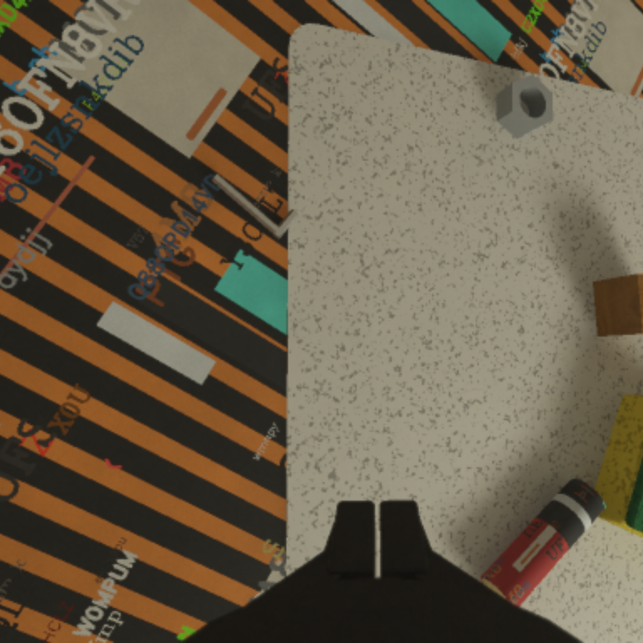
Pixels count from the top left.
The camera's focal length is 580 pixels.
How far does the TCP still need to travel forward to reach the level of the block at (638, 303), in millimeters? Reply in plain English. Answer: Only counting the approach direction, the block at (638, 303) is forward of the fingertip plane by 155 mm.
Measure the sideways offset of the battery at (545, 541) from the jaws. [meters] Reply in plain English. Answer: Centering the tool tip on the battery at (545, 541) calls for a sideways translation of 0.080 m right.
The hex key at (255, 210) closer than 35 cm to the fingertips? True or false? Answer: True
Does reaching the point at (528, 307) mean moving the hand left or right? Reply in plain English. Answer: Measured against the claw, the point at (528, 307) lies right.
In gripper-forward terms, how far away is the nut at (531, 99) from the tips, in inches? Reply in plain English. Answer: Measured along the approach axis, the fingertips are short of the nut at (531, 99) by 7.0 in.
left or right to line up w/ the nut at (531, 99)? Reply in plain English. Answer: Measured against the claw, the nut at (531, 99) lies right.
